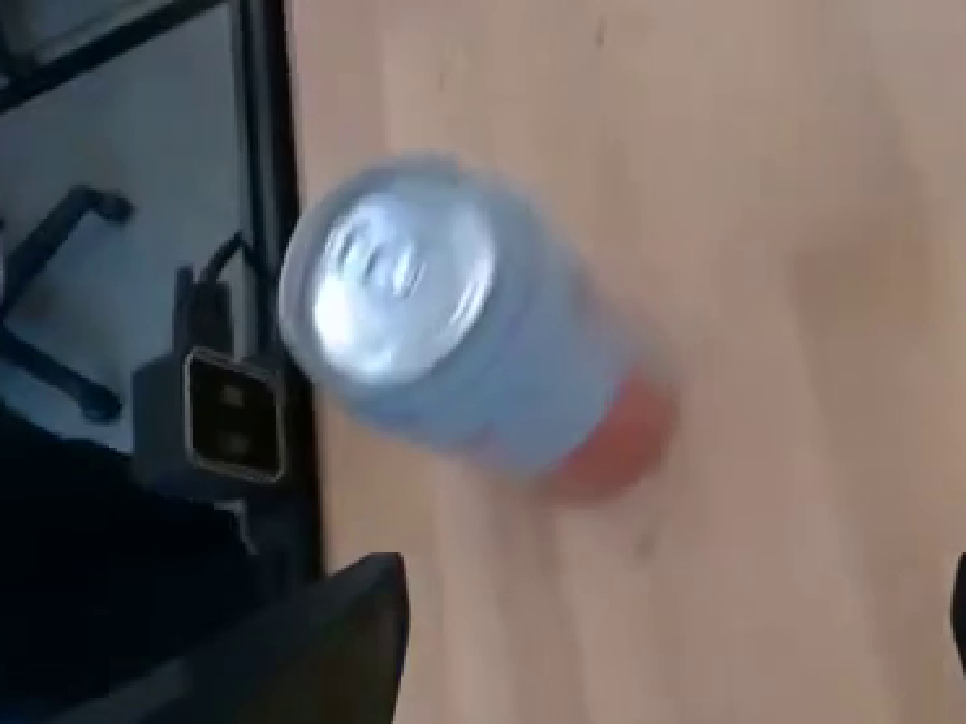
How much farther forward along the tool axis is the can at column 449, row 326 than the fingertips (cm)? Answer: ~7.7 cm
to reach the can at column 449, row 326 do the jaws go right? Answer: No
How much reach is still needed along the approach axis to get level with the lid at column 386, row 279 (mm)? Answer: ~87 mm
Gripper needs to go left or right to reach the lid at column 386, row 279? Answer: Left
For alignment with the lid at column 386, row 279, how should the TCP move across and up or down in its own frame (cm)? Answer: 5.7 cm left / 2.7 cm up
